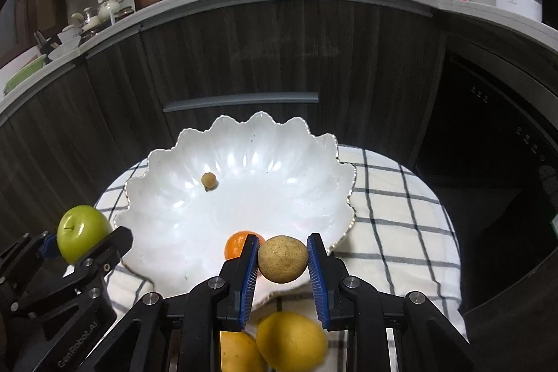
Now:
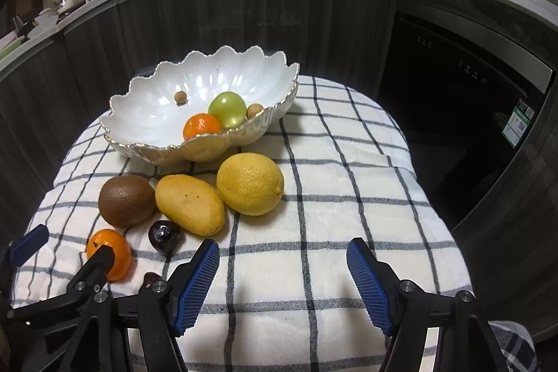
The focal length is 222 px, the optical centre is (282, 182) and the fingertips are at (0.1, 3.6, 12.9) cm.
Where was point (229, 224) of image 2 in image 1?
[267, 371]
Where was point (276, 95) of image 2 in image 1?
[324, 198]
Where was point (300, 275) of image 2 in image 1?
out of view
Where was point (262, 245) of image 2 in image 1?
out of view
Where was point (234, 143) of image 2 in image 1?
[275, 296]
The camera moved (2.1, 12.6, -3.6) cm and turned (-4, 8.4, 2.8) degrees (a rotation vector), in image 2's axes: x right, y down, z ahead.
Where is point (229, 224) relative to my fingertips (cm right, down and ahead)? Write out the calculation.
Same point in image 1: (267, 371)
Lens distortion: too large to triangulate
Estimated depth ≈ 20.0 cm
Right of the camera ≈ -4.9 cm
Down from the camera ≈ 3.9 cm
From the fingertips = (right, down, depth) − fingertips = (-4.9, 3.9, 20.0) − (0.1, 3.6, 12.9) = (-5.0, 0.3, 7.1) cm
Would the fingertips close on that exact spot? no
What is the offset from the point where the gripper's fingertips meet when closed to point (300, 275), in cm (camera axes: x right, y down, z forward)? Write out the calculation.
Same point in image 1: out of view, so can't triangulate
Estimated depth ≈ 16.8 cm
Right of the camera ≈ 1.5 cm
Down from the camera ≈ 7.6 cm
From the fingertips = (right, down, depth) − fingertips = (1.5, 7.6, 16.8) − (0.1, 3.6, 12.9) = (1.4, 4.0, 3.9) cm
Would the fingertips close on that exact spot? no
